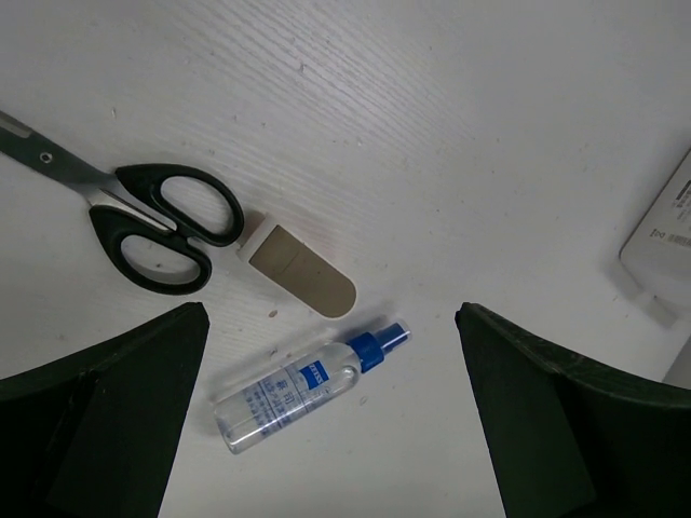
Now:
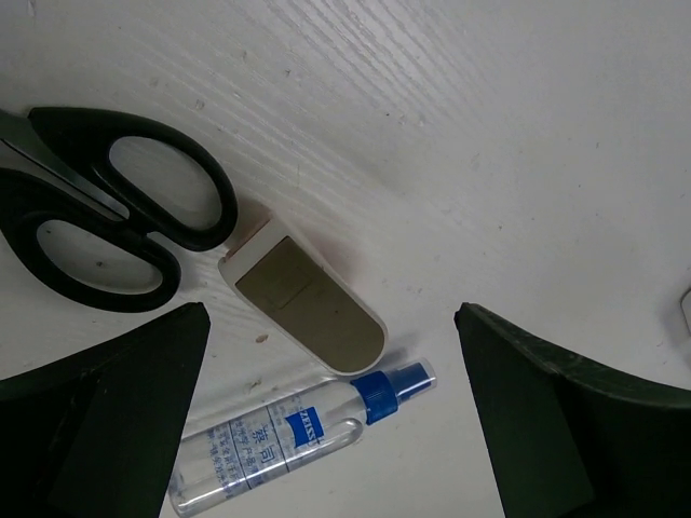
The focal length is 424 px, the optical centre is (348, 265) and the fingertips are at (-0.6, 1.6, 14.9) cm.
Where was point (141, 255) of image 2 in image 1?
[186, 253]
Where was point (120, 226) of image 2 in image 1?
[171, 235]
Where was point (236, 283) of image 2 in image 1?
[249, 260]
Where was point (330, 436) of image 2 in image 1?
[334, 381]
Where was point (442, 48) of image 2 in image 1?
[362, 93]
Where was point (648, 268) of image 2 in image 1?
[577, 229]
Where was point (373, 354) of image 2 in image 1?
[350, 302]
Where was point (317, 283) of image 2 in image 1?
[302, 253]
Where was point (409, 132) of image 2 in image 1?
[352, 150]
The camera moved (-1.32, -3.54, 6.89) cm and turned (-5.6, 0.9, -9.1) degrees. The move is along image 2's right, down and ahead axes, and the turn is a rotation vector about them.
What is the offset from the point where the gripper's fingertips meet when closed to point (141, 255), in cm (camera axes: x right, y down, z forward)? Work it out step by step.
Match in image 1: (186, 253)
Lens distortion: small
With the camera's turn undone = (186, 253) rotated by (5.6, -0.9, 9.1) degrees = (184, 185)
Shift in y = 185 - 255 = -70 px
Pixels from centre = 185 - 265 = -80 px
Depth = (focal length × move down - pixels from centre × move ahead) / shift = (424 × (-3.54) - (-80) × 6.89) / (-70) = (-1500.96 - (-551.2)) / (-70) = -949.76 / (-70) = 13.6 cm
Right of the camera = (x - centre x) × depth / focal length = (141 - 348) × 13.6 / 424 = -6.6 cm
Down from the camera = (y - centre y) × depth / focal length = (255 - 265) × 13.6 / 424 = -0.3 cm
From the fingertips = (right, down, depth) - fingertips = (-6.6, -0.3, 13.6) - (-0.6, 1.6, 14.9) = (-6.0, -1.9, -1.3) cm
Is that point where the fingertips would close? no
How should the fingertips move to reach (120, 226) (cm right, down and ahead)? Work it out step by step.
Match in image 1: (171, 235)
Lens distortion: small
With the camera's turn undone = (171, 235) rotated by (5.6, -0.9, 9.1) degrees = (171, 164)
Shift in y = 164 - 226 = -62 px
Pixels from centre = 164 - 265 = -101 px
Depth = (focal length × move down - pixels from centre × move ahead) / shift = (424 × (-3.54) - (-101) × 6.89) / (-62) = (-1500.96 - (-695.89)) / (-62) = -805.07 / (-62) = 13.0 cm
Right of the camera = (x - centre x) × depth / focal length = (120 - 348) × 13.0 / 424 = -7.0 cm
Down from the camera = (y - centre y) × depth / focal length = (226 - 265) × 13.0 / 424 = -1.2 cm
From the fingertips = (right, down, depth) - fingertips = (-7.0, -1.2, 13.0) - (-0.6, 1.6, 14.9) = (-6.4, -2.8, -1.9) cm
Is that point where the fingertips would close? no
